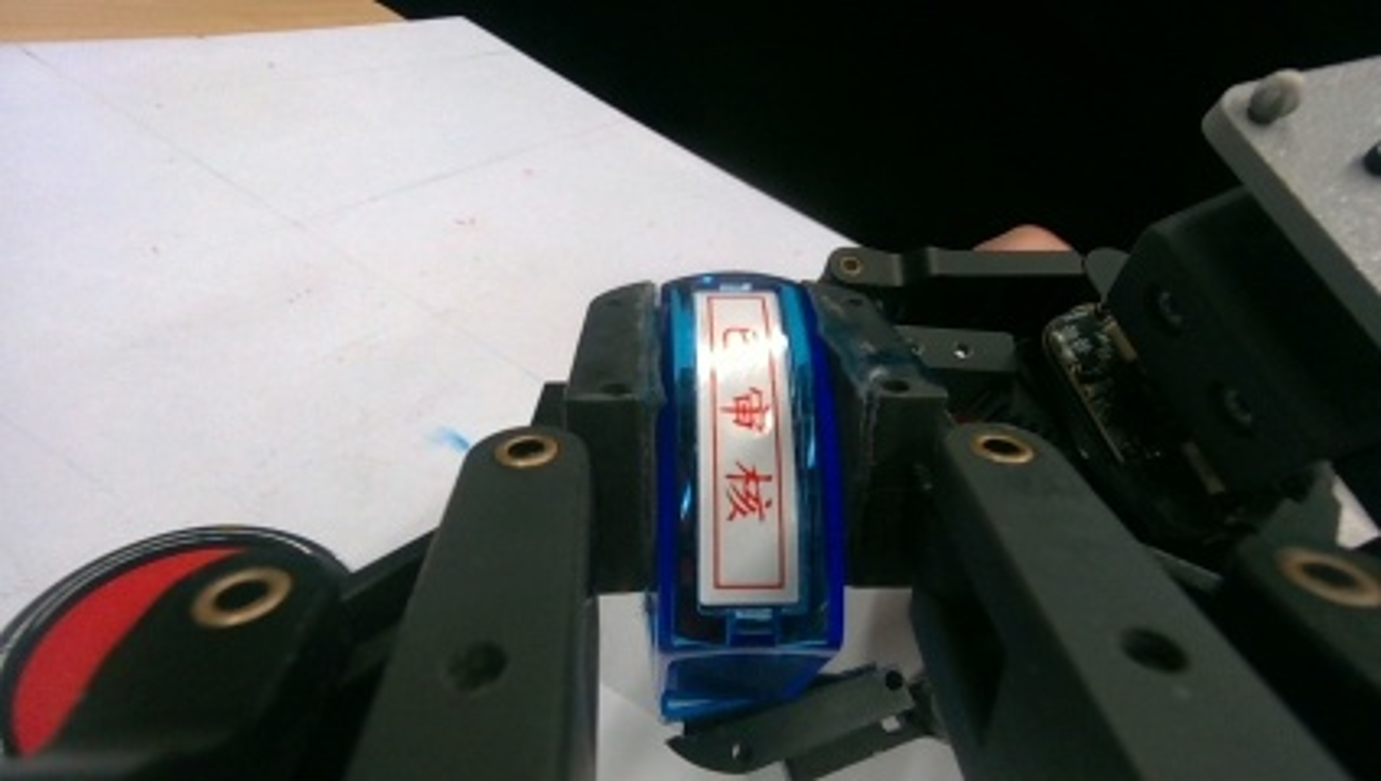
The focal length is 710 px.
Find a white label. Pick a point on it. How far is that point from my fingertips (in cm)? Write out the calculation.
Where the fingertips would meet: at (722, 360), depth: about 10.8 cm
White label: at (750, 525), depth: about 8.8 cm
Ahead = object depth - fingertip depth = 8.8 - 10.8 = -2.0 cm
Right of the fingertips: about 0.3 cm
Down from the fingertips: about 2.1 cm
Distance = sqrt(ahead^2 + right^2 + down^2) = sqrt((-2.0)^2 + 0.3^2 + 2.1^2) = 2.9 cm
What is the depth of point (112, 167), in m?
0.26
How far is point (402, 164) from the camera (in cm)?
34.0
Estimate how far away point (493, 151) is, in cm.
38.5
